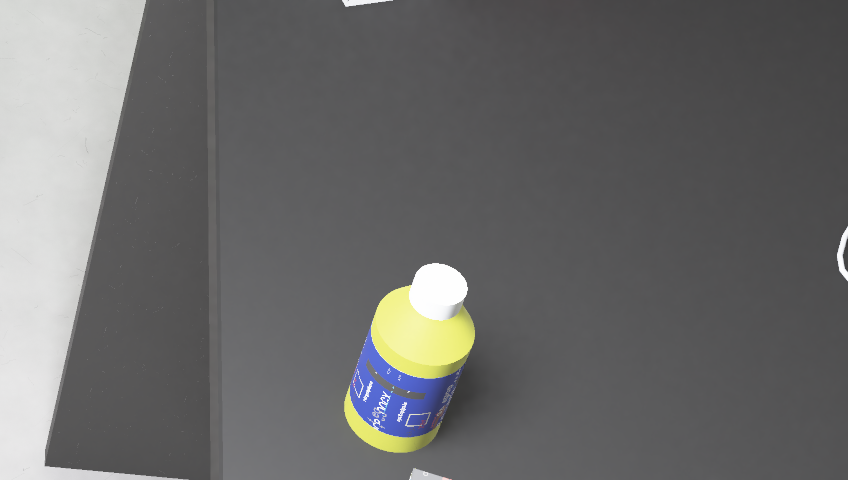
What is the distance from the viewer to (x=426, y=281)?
144.3cm

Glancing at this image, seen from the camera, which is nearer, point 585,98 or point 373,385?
point 373,385

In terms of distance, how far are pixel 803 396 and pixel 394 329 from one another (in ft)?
0.994

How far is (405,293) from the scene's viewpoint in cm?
145.9

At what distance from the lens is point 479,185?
1.670m

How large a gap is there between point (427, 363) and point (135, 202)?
78.2 cm

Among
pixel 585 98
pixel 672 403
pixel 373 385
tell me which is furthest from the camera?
pixel 585 98

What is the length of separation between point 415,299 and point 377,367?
5.2 centimetres

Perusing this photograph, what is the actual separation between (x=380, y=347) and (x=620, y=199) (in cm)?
28.9

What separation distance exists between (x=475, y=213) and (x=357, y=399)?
200 millimetres

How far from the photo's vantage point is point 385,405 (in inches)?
58.37

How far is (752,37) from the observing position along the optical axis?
183.0 centimetres

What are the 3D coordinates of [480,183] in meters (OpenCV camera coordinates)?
(0.036, -0.036, 1.671)

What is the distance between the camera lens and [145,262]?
224.6 centimetres

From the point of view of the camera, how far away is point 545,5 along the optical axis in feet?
5.903

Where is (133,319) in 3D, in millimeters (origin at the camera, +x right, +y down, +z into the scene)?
(-255, 70, 2302)

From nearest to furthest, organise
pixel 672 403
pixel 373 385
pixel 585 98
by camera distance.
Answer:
pixel 373 385 → pixel 672 403 → pixel 585 98

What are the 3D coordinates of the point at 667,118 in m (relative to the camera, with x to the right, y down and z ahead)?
(0.163, -0.081, 1.754)

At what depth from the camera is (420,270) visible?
144.8 cm

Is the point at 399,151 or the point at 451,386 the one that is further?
the point at 399,151

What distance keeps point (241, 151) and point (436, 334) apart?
0.822ft

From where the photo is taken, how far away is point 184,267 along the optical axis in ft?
7.394
